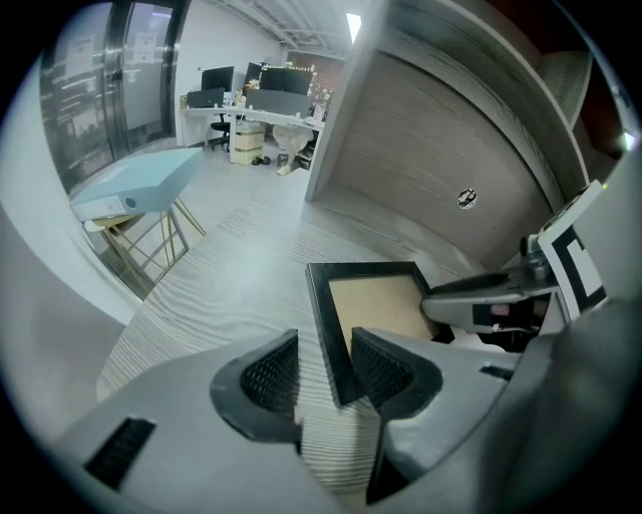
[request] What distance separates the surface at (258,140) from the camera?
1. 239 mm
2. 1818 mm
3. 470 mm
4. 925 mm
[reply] 2
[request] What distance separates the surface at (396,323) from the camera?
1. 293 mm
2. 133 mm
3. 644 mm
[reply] 2
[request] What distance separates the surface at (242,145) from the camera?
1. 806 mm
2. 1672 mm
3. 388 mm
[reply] 2
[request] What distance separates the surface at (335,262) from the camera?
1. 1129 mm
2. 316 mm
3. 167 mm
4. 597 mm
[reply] 3
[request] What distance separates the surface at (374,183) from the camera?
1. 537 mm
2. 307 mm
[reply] 2
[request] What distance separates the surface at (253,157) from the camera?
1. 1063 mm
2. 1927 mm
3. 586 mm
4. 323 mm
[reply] 2
